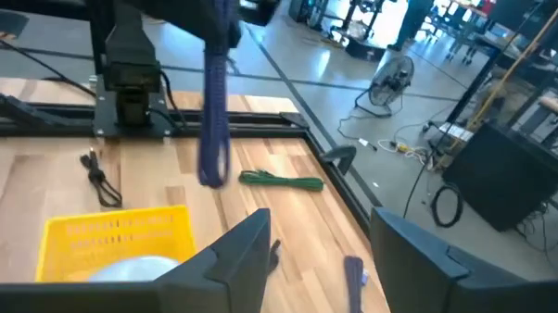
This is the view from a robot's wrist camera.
What move in the gripper's own frame would carry the fingertips to the basket near 89,241? No need to be exact. Write numbers in words.
Twenty-six centimetres left, then sixteen centimetres down, then twenty-one centimetres forward.

